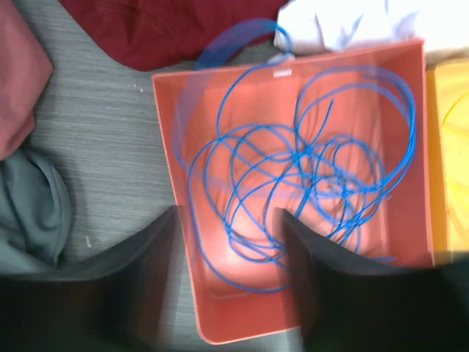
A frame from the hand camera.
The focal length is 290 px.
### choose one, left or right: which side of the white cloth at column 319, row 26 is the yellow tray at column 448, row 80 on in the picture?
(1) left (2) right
(2) right

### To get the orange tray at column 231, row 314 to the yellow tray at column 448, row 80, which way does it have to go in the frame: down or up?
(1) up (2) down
(1) up

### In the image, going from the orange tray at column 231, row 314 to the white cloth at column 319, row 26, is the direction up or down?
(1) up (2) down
(1) up

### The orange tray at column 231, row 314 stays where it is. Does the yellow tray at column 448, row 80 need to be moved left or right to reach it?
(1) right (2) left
(2) left

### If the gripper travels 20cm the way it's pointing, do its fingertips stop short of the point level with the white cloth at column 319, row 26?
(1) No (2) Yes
(1) No

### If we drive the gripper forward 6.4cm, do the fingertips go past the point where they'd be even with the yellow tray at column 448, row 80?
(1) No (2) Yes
(1) No

